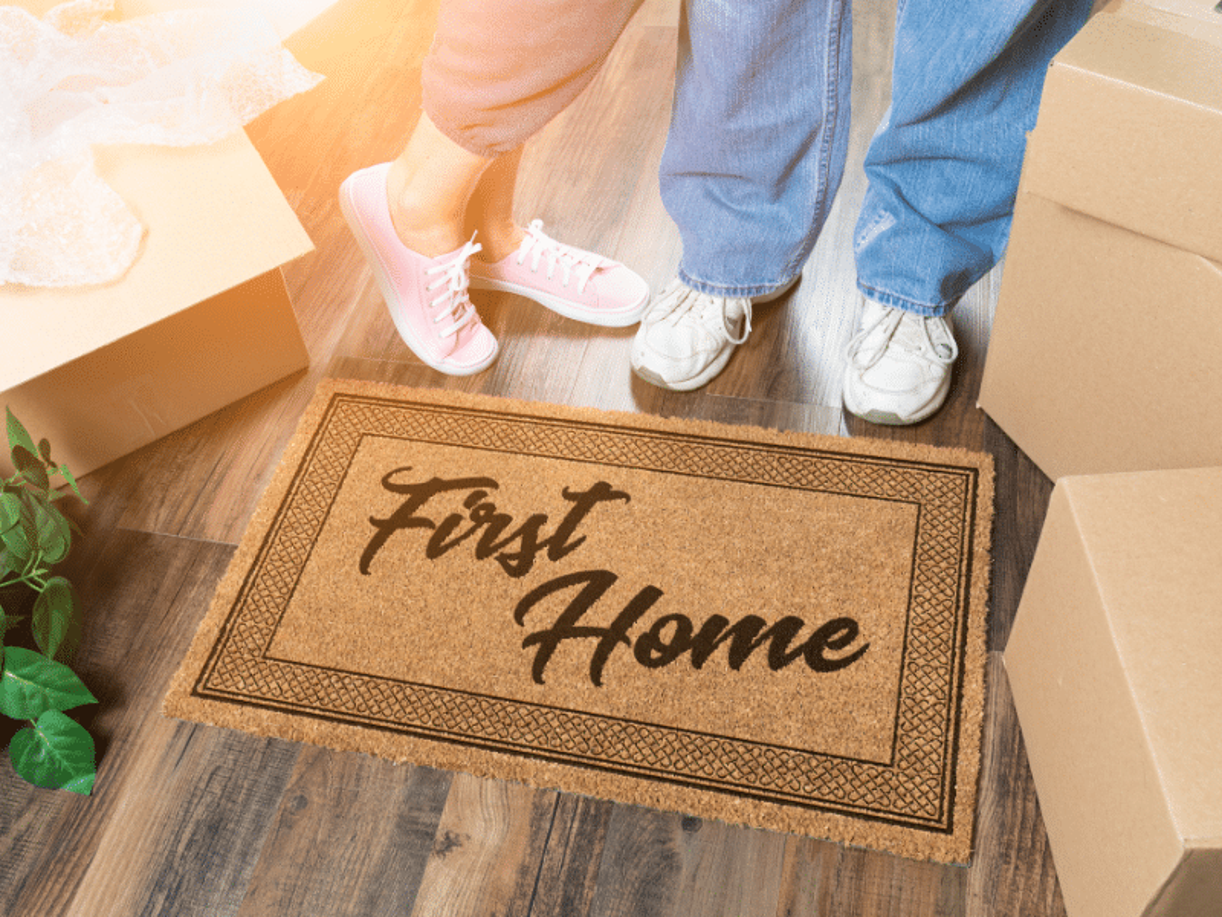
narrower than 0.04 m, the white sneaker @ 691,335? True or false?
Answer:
False
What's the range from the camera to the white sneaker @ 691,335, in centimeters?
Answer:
140.5 cm, roughly.
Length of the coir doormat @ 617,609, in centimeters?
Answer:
About 72.7 cm, I think.
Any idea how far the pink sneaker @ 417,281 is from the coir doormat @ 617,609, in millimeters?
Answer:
Somewhere around 438 mm.
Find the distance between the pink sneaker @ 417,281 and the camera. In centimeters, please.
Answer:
It's 142.8 cm away.
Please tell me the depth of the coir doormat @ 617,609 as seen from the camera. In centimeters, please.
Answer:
125.4 cm.
